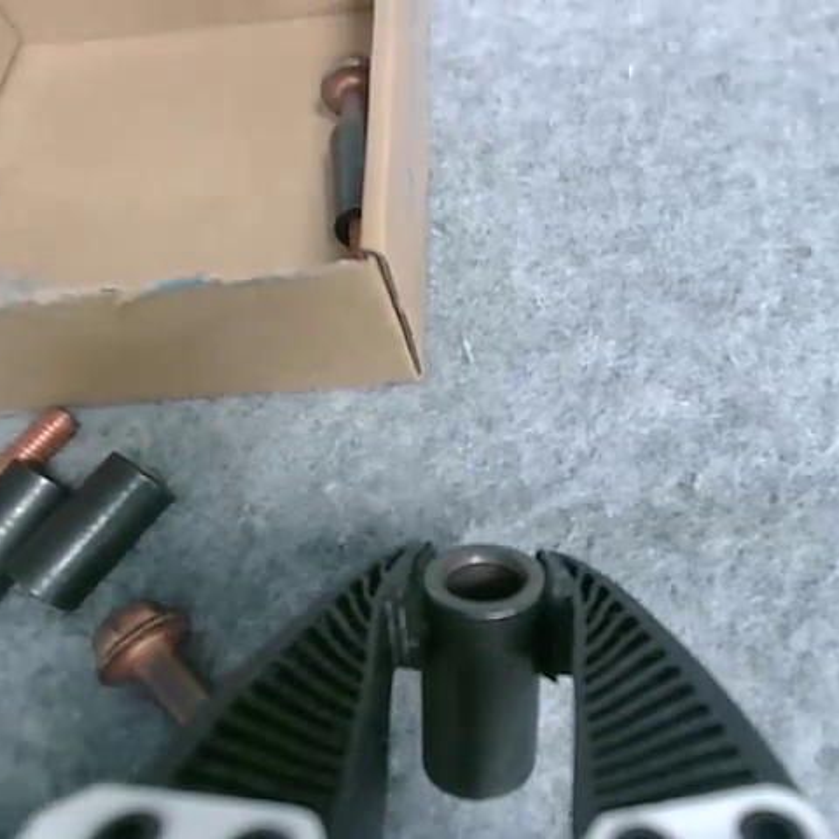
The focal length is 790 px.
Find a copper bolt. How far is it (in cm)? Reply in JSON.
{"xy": [137, 642], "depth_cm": 16.7}
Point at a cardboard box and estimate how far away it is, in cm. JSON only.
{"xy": [144, 252], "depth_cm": 23.3}
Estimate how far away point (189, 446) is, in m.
0.203
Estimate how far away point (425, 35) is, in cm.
25.5
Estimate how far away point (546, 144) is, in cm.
24.2
